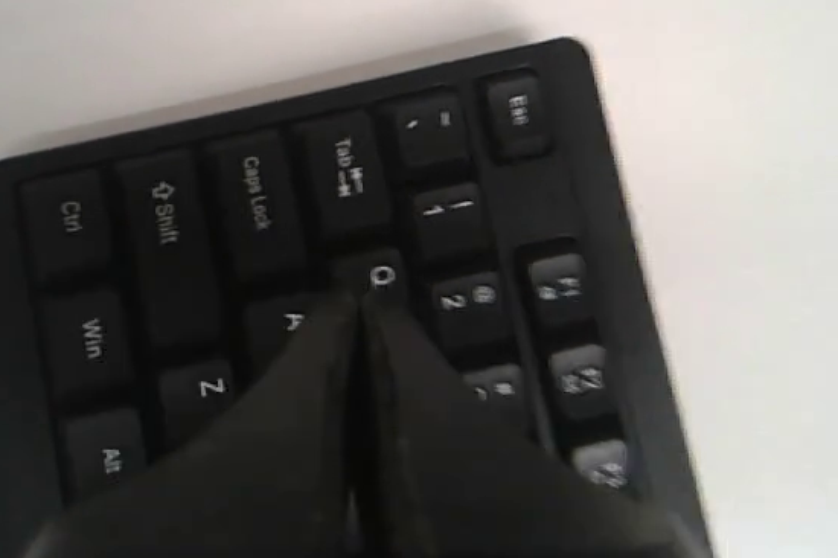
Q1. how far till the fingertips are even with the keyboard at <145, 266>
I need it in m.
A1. 0.031 metres

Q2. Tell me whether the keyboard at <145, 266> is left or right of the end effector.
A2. left

